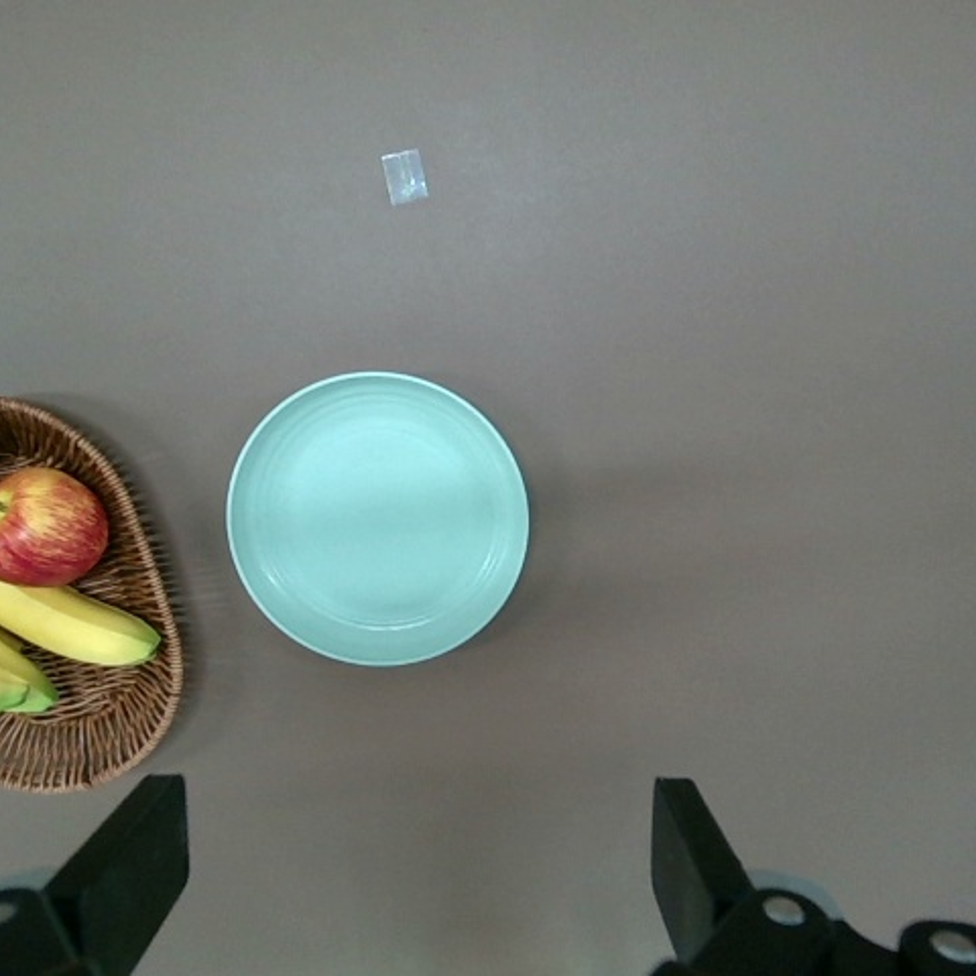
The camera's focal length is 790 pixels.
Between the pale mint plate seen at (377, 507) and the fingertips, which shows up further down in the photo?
The fingertips are further down in the photo.
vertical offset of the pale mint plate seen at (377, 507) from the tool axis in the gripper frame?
Looks like 2 centimeters up.
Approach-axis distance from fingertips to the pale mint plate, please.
37 centimeters more.
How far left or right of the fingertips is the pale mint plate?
Looks like 5 centimeters left.
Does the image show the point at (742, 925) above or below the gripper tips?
In the image, the point at (742, 925) is below the gripper tips.
